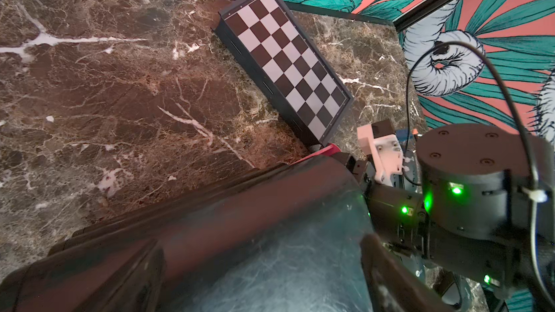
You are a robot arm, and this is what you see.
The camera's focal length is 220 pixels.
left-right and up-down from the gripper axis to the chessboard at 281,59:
32 millimeters to the right; 14 millimeters up
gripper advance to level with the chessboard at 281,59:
292 millimeters
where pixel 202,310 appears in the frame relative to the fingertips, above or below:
below
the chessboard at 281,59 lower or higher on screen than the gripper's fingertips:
higher
